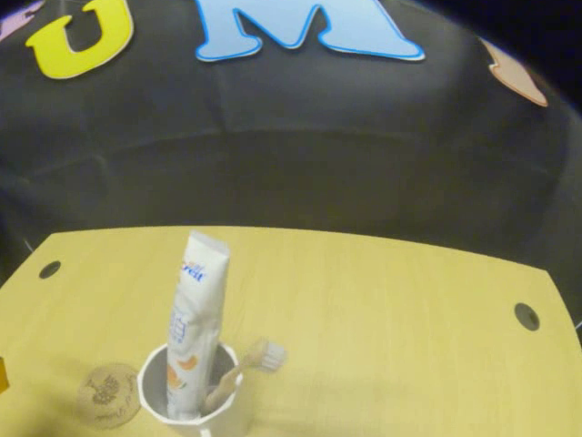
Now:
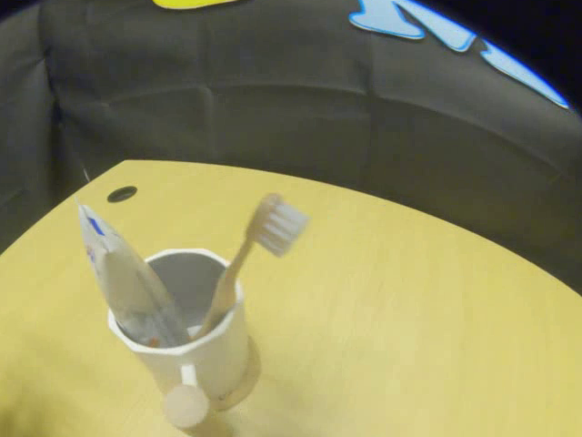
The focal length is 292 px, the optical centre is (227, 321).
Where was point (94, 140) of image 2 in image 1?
[25, 214]
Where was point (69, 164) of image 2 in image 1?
[11, 237]
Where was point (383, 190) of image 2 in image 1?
[255, 219]
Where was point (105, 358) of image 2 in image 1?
[48, 389]
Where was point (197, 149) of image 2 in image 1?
[106, 216]
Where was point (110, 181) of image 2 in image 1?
[43, 255]
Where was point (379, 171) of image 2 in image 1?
[246, 204]
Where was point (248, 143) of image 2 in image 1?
[141, 204]
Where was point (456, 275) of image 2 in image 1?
[314, 277]
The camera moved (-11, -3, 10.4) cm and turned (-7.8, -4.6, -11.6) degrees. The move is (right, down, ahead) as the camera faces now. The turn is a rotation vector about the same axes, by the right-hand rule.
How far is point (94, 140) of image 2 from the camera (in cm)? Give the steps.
Same point in image 1: (25, 214)
Lens distortion: too large to triangulate
Depth by eye: about 56.4 cm
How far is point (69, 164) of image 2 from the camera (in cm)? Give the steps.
Same point in image 1: (11, 237)
Lens distortion: too large to triangulate
Depth by eye: about 63.5 cm
